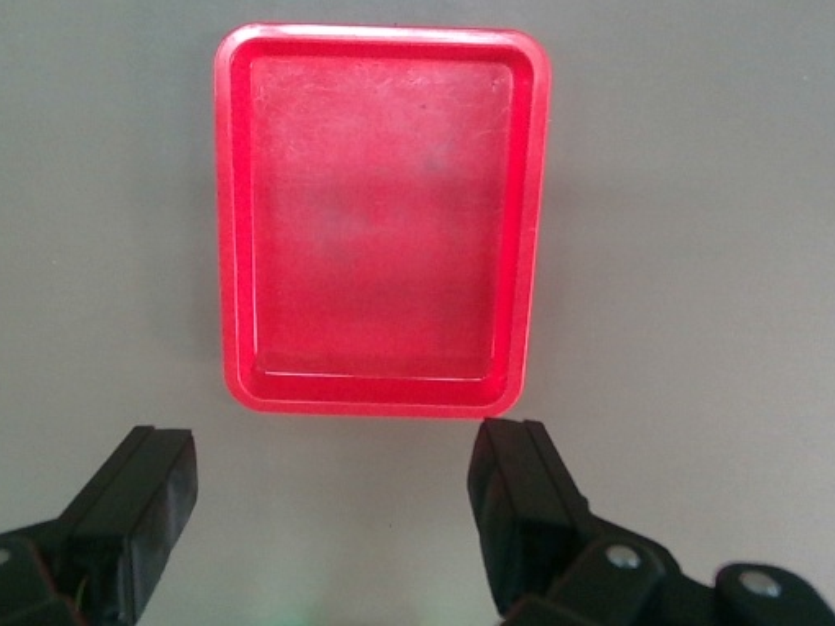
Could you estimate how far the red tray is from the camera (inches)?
21.8

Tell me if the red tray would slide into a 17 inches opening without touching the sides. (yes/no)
Yes.

